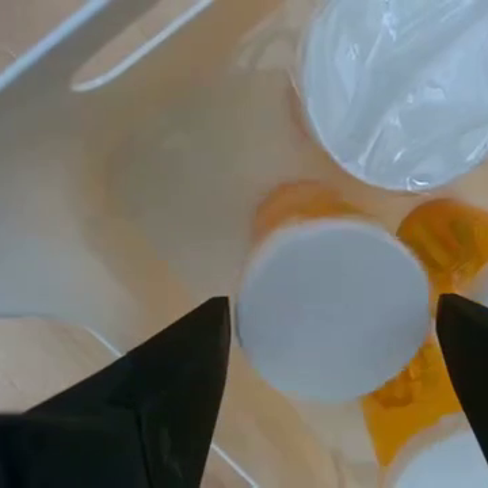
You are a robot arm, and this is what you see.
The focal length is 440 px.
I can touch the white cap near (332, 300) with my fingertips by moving 0.3 centimetres to the left, 1.0 centimetres up and 1.0 centimetres back.
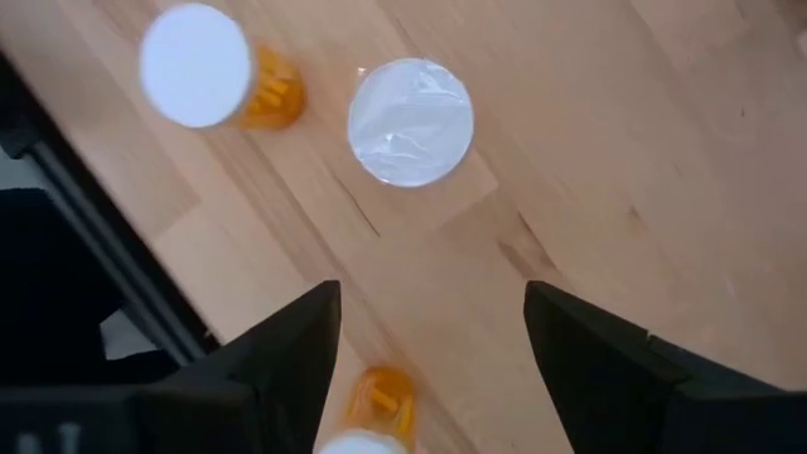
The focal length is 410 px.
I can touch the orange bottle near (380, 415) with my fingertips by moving 2.1 centimetres to the left, 9.6 centimetres down and 5.3 centimetres forward.
